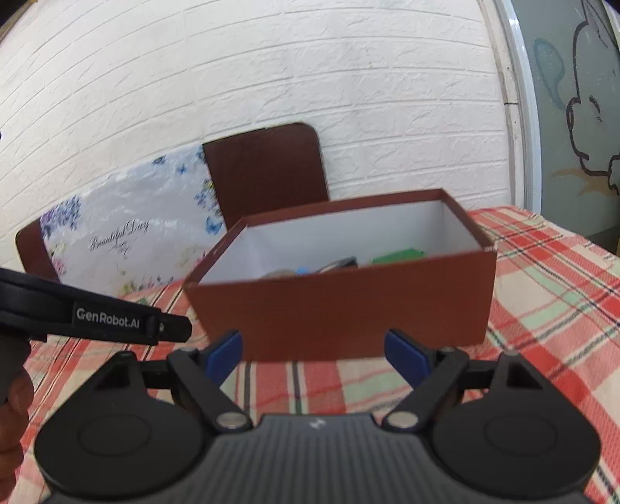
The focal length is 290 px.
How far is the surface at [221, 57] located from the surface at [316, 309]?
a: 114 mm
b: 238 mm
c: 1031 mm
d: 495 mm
d
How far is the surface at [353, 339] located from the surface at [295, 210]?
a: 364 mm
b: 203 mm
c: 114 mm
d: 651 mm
b
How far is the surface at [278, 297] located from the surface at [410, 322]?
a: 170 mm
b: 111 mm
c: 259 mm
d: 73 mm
b
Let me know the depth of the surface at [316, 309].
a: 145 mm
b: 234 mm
b
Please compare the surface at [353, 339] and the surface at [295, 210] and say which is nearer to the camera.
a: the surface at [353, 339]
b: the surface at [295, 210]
a
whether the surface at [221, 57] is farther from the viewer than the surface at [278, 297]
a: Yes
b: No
a
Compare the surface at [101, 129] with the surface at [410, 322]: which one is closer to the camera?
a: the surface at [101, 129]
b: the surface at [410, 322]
b
